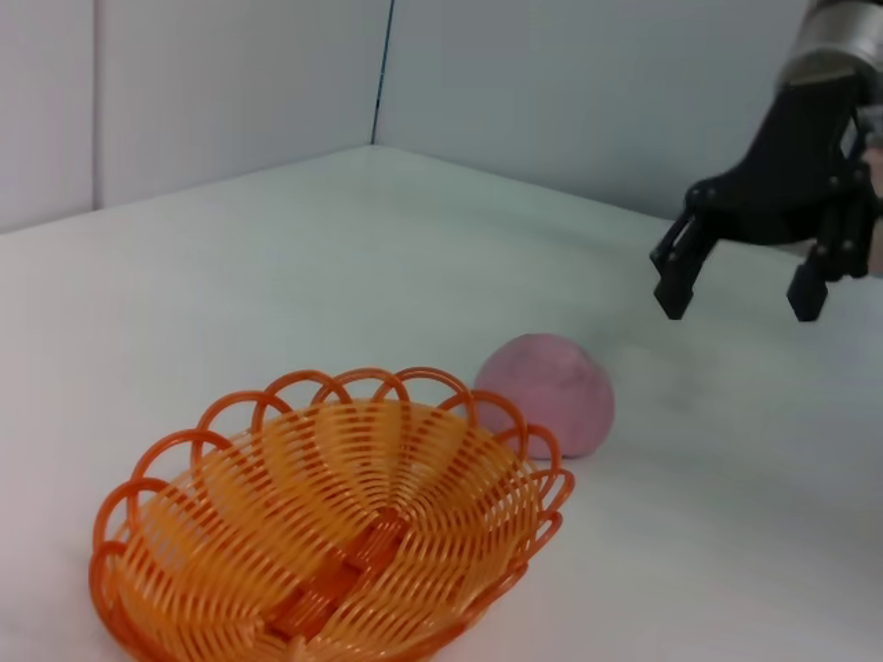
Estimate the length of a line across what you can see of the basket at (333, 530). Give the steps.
Physical span ≈ 13.8 cm
Edge pixels: (97, 515), (560, 515)
Span in pixels = 560 - 97 = 463 px
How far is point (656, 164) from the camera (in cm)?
78.0
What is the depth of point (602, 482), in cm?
36.0
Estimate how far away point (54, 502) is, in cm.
29.3
